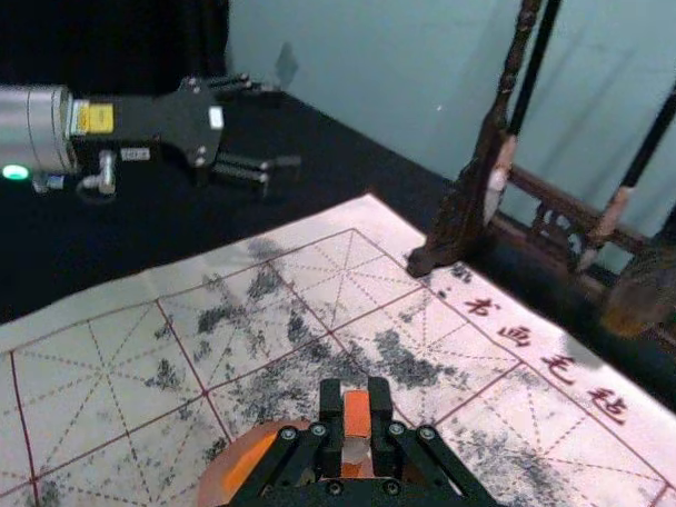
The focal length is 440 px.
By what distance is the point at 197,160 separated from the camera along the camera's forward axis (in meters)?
0.284

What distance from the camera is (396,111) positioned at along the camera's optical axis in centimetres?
56.0

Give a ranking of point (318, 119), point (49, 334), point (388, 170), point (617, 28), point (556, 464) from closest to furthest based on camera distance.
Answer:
point (556, 464) → point (49, 334) → point (617, 28) → point (388, 170) → point (318, 119)

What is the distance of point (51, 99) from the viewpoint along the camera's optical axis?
0.265 metres

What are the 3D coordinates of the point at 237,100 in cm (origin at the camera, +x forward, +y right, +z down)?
(33.6, -7.8, -11.8)

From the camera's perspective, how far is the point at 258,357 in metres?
0.308

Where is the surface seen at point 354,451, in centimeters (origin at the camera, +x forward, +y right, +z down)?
(15.6, 0.6, 7.1)

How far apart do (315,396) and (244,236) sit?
186 mm

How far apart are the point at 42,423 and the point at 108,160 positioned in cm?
16.6

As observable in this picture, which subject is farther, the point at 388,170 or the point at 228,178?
the point at 388,170

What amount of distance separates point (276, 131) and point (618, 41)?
409 mm

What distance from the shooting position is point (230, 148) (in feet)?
1.863

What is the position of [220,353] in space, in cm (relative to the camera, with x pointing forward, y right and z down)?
(30.9, -8.3, 7.1)

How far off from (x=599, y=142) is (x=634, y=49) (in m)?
0.075

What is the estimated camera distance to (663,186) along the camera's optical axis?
35.1 cm

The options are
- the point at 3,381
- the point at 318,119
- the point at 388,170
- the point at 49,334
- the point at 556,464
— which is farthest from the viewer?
the point at 318,119

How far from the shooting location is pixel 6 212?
42.2 cm

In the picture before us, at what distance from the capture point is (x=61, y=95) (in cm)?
27.2

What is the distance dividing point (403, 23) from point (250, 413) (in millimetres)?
456

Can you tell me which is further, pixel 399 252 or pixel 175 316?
pixel 399 252

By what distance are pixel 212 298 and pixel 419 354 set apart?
167 millimetres

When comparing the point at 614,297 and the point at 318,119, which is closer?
the point at 614,297

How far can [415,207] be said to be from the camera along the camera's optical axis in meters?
0.474
